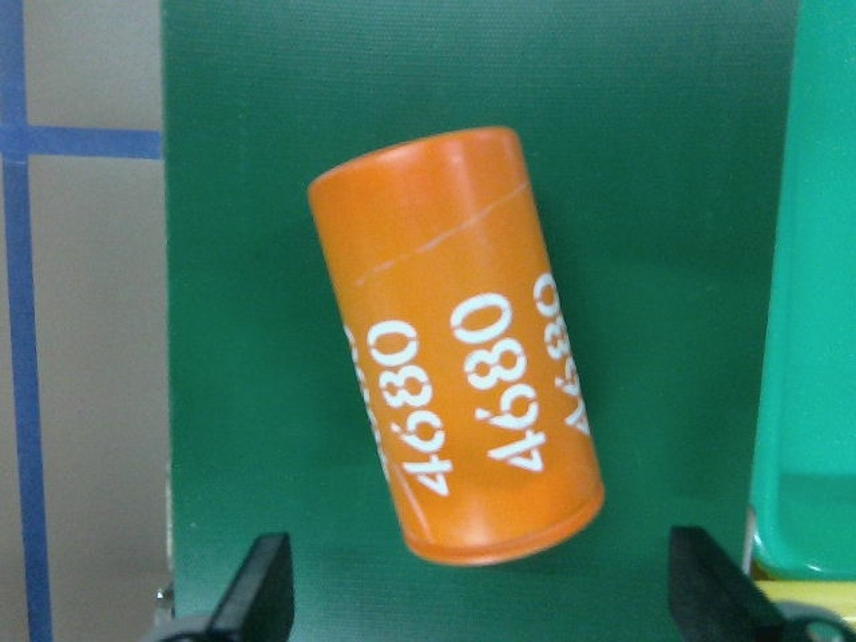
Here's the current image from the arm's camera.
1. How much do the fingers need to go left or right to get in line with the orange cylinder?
0.7 centimetres left
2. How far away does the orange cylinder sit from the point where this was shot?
11.9 centimetres
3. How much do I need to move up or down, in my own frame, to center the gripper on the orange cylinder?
5.9 centimetres up
